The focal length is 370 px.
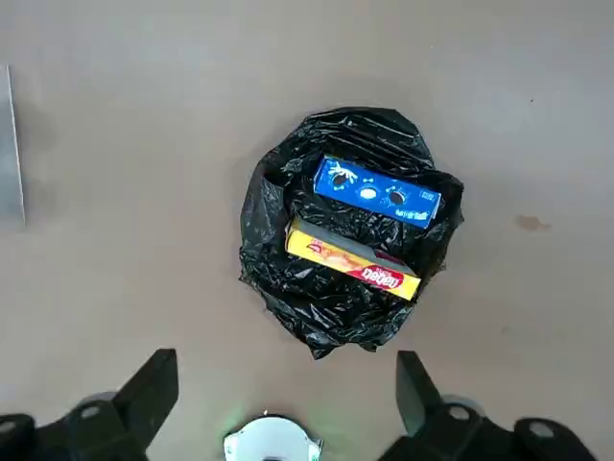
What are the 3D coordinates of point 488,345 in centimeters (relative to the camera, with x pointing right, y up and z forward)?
(33.5, -20.4, 68.8)

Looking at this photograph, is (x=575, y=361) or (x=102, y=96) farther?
(x=575, y=361)

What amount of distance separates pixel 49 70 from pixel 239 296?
0.429m

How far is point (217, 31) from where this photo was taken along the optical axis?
1.653 feet

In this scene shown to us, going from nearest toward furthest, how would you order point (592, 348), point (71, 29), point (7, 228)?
point (71, 29) < point (7, 228) < point (592, 348)

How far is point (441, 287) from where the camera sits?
0.645m

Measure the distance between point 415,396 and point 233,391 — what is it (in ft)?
2.168

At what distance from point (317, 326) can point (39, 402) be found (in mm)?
556

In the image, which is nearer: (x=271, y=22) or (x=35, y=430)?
(x=35, y=430)

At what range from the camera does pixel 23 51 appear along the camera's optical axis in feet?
1.655

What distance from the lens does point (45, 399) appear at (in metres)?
0.692

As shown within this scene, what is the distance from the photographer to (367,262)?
0.522m

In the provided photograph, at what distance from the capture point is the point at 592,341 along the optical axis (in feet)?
2.274

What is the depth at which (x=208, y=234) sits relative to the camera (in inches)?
23.57

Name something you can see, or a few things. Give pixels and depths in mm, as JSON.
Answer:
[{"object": "bag", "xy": [317, 307], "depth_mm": 597}]

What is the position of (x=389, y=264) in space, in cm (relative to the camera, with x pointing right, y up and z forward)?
(12.1, -4.3, 55.5)

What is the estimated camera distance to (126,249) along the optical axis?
0.602m

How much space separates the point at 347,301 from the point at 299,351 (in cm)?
13.9
